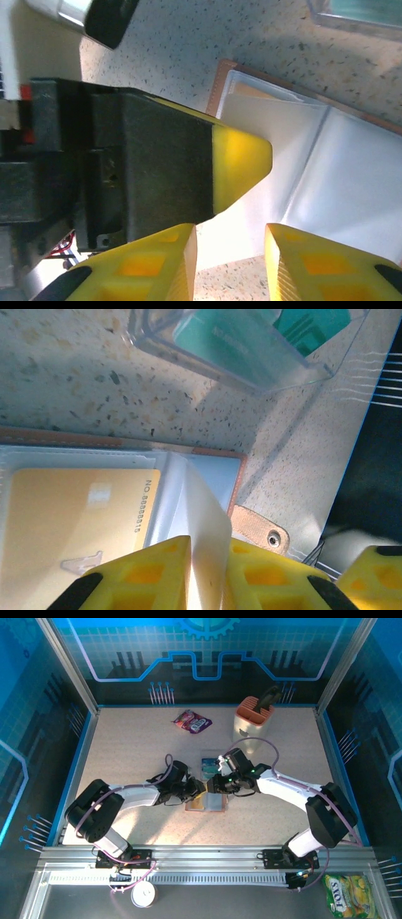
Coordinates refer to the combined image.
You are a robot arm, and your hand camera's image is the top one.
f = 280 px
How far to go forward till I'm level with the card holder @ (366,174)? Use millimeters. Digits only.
55
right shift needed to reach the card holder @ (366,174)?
Yes
